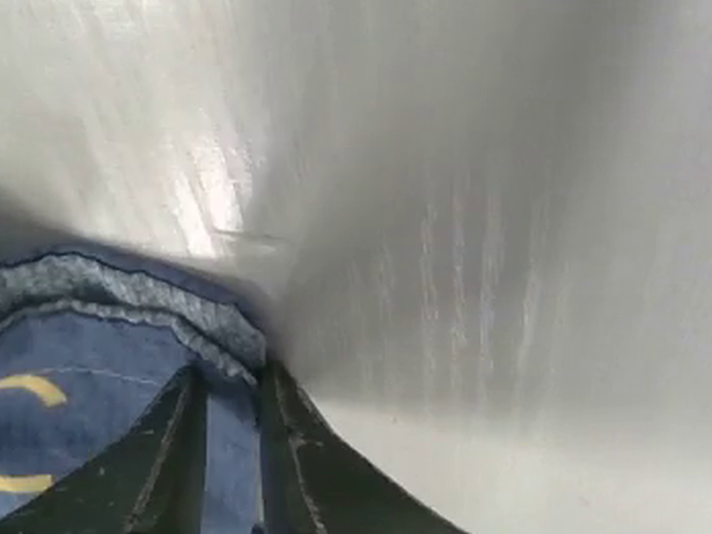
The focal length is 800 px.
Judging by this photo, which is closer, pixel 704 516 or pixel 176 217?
pixel 176 217

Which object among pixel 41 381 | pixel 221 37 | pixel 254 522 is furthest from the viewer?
pixel 254 522

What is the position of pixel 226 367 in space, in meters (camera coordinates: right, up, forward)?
(-0.022, -0.017, 0.132)

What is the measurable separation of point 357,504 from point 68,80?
0.212ft

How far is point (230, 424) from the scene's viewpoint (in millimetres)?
143

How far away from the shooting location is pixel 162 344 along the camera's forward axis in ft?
0.426

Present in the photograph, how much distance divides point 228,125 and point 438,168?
2.7 centimetres

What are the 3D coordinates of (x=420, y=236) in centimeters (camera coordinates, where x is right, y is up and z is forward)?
(0.8, 0.4, 10.6)

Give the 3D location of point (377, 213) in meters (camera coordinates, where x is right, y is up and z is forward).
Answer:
(0.003, 0.007, 0.104)

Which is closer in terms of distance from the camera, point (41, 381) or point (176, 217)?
point (176, 217)

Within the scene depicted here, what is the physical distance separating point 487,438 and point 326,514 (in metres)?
0.061

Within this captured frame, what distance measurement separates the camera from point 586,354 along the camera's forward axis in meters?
0.117

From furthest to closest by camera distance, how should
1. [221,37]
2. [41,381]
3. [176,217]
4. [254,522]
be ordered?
[254,522] → [41,381] → [176,217] → [221,37]

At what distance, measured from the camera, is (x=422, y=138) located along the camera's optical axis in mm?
94

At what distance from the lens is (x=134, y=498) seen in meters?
0.084

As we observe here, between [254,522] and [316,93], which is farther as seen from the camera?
[254,522]

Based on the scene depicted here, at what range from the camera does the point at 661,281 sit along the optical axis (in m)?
0.103

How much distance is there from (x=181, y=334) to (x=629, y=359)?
0.067 meters

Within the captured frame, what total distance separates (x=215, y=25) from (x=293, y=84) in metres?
0.011

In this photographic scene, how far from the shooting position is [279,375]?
0.135 metres

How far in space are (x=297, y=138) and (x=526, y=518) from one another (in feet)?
0.310

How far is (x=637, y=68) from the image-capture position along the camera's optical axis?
0.272 ft

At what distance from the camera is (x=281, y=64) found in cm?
9.1
